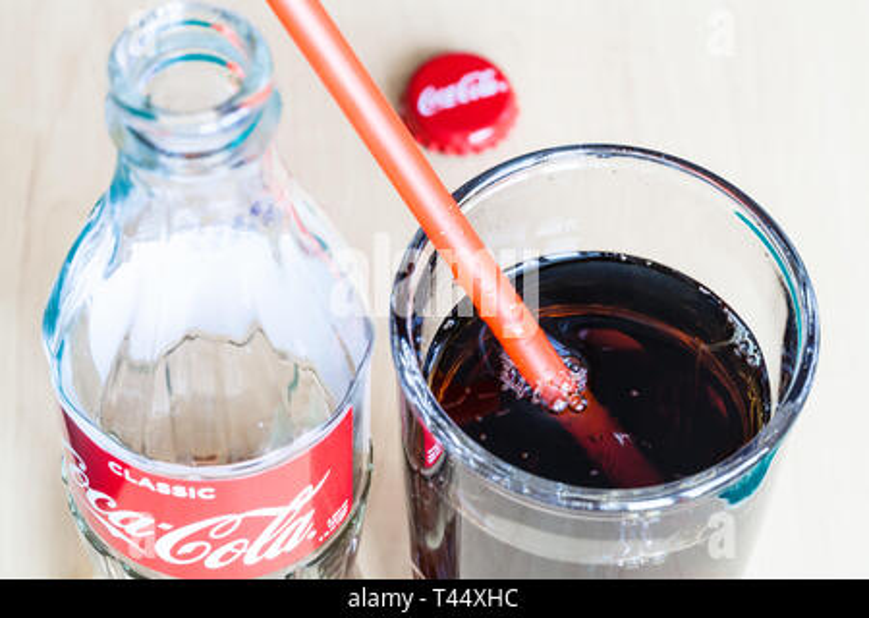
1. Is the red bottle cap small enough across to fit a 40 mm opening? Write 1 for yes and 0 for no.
1
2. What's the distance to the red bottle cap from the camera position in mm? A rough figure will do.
584 mm
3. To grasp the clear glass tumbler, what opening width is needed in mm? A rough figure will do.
87 mm
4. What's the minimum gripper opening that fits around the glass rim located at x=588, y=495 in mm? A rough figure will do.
83 mm
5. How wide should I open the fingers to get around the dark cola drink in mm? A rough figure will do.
76 mm
